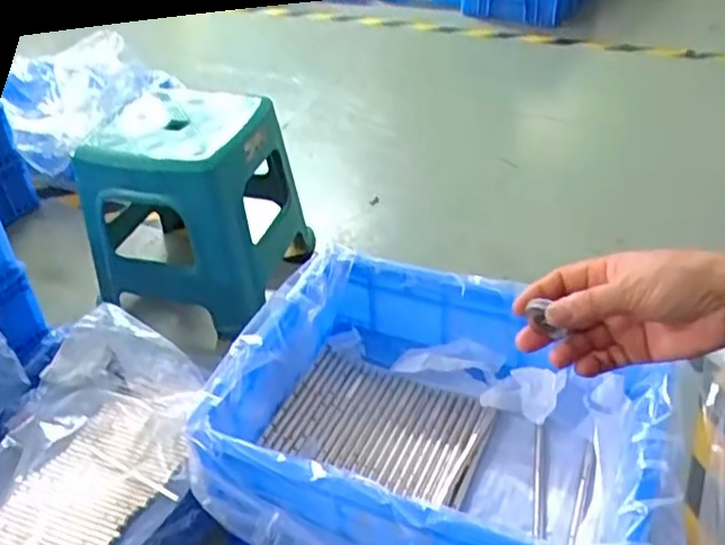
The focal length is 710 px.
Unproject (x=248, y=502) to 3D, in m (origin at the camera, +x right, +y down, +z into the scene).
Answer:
(-0.107, 0.216, 0.668)

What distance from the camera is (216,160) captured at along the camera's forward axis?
919 mm

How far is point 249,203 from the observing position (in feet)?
4.21

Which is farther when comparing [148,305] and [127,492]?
[148,305]

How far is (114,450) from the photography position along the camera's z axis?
752 millimetres

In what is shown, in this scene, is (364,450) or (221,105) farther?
(221,105)

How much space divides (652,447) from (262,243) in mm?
754

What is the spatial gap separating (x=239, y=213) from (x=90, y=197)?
21.1cm

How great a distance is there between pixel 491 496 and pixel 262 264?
512 millimetres

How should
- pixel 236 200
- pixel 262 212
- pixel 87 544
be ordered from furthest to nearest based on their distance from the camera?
1. pixel 262 212
2. pixel 236 200
3. pixel 87 544

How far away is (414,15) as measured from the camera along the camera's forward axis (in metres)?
1.75

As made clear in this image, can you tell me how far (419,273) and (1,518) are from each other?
0.49 m

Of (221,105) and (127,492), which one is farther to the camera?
(221,105)

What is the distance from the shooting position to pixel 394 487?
0.72 metres

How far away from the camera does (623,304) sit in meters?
0.42

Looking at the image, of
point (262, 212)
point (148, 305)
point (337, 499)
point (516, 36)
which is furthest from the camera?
point (516, 36)

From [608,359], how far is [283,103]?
52.77 inches

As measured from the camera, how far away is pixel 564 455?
74.5 centimetres

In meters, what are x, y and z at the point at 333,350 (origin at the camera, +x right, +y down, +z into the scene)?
(-0.035, 0.095, 0.861)

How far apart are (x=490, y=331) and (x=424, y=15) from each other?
1216 millimetres

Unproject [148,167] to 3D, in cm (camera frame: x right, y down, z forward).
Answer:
(-28.4, -13.9, 94.3)

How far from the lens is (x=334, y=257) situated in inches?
32.92

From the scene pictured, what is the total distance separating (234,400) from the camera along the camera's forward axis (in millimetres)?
705
